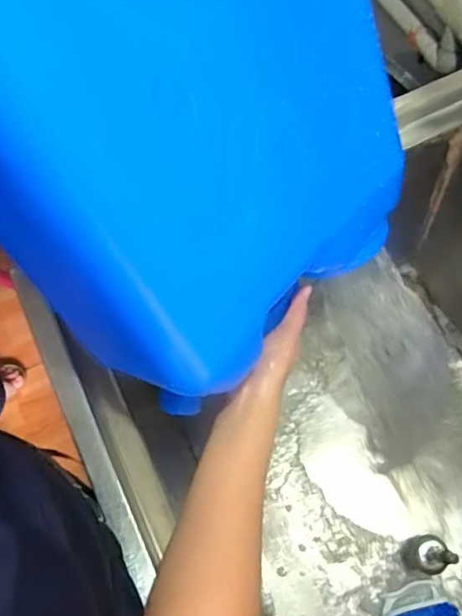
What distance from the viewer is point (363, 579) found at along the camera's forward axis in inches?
31.03

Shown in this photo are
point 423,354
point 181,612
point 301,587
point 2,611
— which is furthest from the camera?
point 301,587

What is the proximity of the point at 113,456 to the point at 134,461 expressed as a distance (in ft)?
0.07

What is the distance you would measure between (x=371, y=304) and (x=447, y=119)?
0.27 metres

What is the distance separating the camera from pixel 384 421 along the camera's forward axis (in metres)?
0.87

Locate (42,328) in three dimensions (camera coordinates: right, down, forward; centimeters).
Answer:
(-19.2, 2.7, 58.6)

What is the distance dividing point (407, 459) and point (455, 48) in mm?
656

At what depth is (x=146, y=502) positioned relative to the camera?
52.2 cm

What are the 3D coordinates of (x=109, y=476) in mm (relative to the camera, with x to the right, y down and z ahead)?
(-111, 165, 510)

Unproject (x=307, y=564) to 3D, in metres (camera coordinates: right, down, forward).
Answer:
(0.124, 0.410, 0.804)

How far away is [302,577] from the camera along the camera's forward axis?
2.613ft

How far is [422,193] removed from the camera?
0.78 meters

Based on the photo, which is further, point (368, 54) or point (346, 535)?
point (346, 535)

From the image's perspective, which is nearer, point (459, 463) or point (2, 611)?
point (2, 611)

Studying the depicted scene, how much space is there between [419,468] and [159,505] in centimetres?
51.1

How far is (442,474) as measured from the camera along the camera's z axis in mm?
837

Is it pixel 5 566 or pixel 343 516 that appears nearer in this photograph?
pixel 5 566

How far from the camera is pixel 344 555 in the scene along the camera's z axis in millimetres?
803

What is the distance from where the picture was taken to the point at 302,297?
1.670 feet

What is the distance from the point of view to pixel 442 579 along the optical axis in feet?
2.50

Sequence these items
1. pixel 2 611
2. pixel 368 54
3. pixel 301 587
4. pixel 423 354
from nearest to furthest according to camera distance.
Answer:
pixel 2 611 → pixel 368 54 → pixel 423 354 → pixel 301 587

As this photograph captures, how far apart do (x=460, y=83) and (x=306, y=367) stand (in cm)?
49.9

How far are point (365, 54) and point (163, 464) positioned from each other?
0.48m
